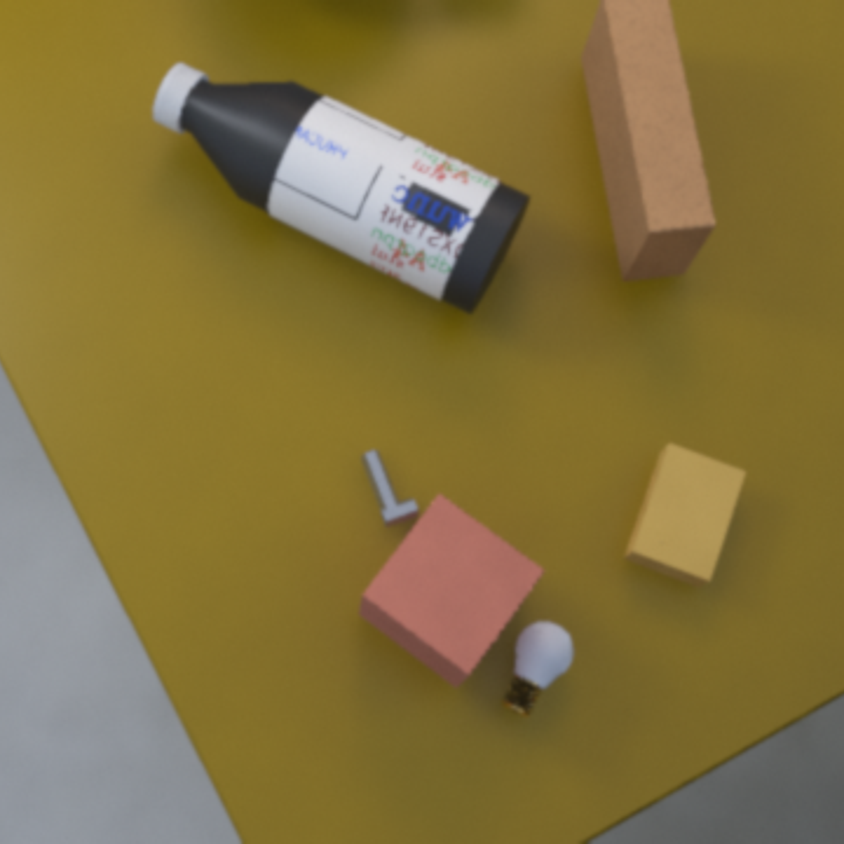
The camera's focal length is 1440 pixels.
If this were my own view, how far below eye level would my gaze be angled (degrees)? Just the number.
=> 73
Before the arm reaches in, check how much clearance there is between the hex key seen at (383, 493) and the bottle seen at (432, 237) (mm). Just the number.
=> 75
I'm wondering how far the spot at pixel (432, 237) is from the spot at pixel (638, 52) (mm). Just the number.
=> 131
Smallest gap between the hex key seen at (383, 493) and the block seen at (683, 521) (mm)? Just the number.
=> 95
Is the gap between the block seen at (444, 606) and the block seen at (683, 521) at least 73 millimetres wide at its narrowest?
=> No.
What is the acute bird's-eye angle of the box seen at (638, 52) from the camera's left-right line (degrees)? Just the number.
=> 82
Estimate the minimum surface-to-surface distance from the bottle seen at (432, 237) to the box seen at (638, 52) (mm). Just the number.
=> 44
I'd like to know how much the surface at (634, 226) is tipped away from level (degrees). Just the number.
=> 90
